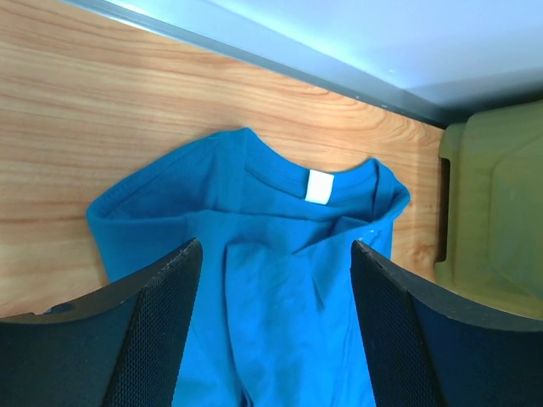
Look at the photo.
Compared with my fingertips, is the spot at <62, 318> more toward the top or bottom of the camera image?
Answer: Bottom.
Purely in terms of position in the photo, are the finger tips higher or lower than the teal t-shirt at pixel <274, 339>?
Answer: Higher.
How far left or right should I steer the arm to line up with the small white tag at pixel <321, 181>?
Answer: 33 millimetres to the right.
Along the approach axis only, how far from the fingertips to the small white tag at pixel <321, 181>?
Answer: 93 millimetres.
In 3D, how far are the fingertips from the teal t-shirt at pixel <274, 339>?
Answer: 87 millimetres.
